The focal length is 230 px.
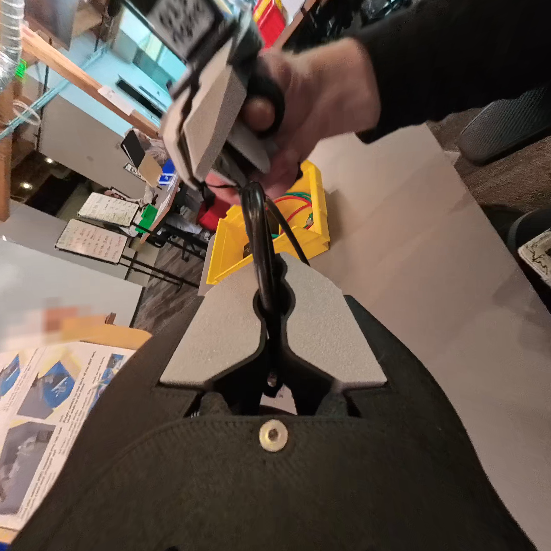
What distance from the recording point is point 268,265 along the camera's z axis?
9.6cm

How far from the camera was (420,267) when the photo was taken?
309mm

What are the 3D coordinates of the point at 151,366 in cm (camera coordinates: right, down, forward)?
(-3.6, 2.6, 6.7)

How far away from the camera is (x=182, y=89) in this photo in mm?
166

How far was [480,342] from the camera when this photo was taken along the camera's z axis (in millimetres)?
237

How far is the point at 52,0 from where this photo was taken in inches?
113.11

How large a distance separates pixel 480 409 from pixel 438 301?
0.113 meters

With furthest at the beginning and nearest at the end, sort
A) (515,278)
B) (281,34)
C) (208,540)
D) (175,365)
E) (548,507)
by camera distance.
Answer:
1. (281,34)
2. (515,278)
3. (548,507)
4. (175,365)
5. (208,540)

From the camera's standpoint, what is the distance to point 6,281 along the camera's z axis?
11.031 ft

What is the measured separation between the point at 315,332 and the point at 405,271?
0.297 metres

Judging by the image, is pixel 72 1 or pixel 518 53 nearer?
pixel 518 53

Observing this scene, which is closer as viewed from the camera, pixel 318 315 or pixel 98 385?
pixel 318 315

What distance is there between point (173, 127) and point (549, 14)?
280 mm

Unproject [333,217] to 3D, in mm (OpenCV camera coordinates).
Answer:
(117, -116, 467)

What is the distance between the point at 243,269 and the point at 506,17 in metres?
0.277

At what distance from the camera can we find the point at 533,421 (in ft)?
0.638

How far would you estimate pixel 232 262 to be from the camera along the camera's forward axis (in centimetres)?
61.1

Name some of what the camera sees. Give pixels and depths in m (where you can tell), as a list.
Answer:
- bundled black ethernet cord (258, 232)
- yellow bin (316, 209): 0.428 m
